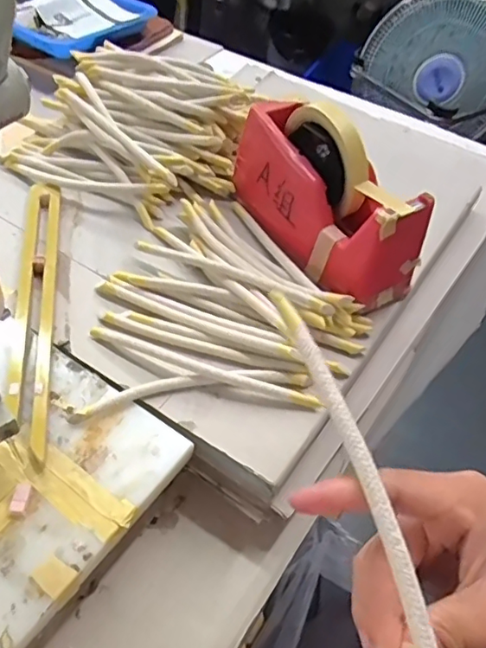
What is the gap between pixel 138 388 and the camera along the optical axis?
40.7 centimetres

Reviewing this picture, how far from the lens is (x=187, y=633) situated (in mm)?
361

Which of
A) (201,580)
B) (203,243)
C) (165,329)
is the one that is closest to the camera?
(201,580)

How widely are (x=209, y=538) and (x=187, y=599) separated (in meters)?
0.05

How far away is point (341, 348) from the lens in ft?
1.52

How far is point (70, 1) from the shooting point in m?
0.84

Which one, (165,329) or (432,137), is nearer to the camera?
(165,329)

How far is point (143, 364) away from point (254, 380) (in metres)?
0.09

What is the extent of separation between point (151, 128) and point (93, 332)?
0.25 m

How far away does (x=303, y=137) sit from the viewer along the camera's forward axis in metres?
0.51

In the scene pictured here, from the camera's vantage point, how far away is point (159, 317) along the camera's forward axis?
457 millimetres

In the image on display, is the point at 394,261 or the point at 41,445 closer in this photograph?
the point at 41,445

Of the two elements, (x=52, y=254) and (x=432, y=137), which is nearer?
(x=52, y=254)

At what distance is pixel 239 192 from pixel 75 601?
0.40 metres

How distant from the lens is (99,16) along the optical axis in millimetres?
838

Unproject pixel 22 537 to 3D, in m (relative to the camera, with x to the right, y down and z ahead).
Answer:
(-0.141, 0.137, 0.331)

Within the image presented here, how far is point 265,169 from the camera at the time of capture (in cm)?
51.2

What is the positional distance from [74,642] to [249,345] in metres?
0.25

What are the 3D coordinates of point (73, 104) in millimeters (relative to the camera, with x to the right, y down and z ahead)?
(-177, -226, 573)

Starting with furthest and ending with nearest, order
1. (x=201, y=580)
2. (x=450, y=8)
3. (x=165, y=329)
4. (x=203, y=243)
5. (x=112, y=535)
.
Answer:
(x=450, y=8) → (x=203, y=243) → (x=165, y=329) → (x=201, y=580) → (x=112, y=535)

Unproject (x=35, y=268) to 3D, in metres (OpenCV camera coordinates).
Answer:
(-0.184, -0.048, 0.474)

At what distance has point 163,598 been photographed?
375 millimetres
